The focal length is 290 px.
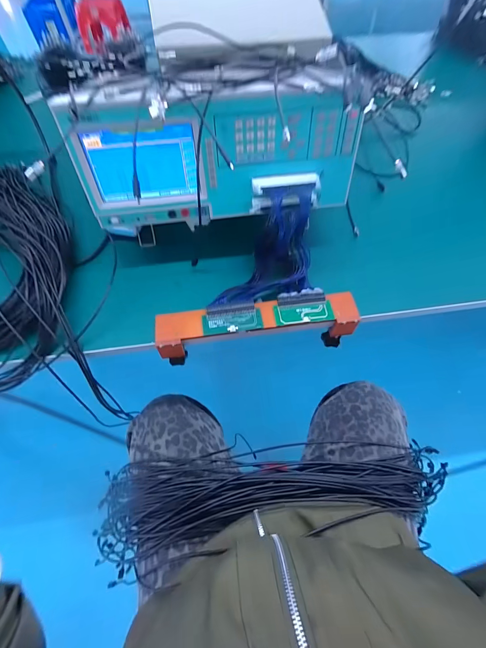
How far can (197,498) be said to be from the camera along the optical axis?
17.66 inches

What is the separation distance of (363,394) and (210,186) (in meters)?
0.485

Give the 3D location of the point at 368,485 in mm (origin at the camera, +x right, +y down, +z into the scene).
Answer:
(190, 245, 443)

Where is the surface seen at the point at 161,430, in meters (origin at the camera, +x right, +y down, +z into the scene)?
(-0.153, 0.200, 0.550)

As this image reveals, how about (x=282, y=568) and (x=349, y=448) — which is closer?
(x=282, y=568)

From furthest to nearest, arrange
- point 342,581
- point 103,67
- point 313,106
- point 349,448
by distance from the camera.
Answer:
point 103,67, point 349,448, point 313,106, point 342,581

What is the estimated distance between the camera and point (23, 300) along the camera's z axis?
0.457 meters

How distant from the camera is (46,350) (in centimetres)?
46.2

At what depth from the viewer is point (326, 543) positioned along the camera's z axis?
27.0 centimetres

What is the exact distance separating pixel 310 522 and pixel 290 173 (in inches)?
19.74

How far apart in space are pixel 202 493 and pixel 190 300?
335 mm

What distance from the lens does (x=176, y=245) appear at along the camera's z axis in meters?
0.619

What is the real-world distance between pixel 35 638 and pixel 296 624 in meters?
0.239

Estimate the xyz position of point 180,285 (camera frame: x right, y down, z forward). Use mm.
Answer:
(-120, -74, 565)

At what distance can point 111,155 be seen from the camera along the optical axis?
0.423 metres

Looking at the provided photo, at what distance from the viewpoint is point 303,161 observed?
45.3 centimetres

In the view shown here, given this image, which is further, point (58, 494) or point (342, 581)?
point (58, 494)

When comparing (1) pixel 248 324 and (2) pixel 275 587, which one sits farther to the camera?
(1) pixel 248 324

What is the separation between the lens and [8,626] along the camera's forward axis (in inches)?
9.54

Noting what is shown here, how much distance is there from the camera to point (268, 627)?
0.207 meters

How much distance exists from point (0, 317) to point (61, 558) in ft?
2.410

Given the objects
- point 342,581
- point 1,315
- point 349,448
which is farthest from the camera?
point 349,448

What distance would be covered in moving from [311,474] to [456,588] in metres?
0.236
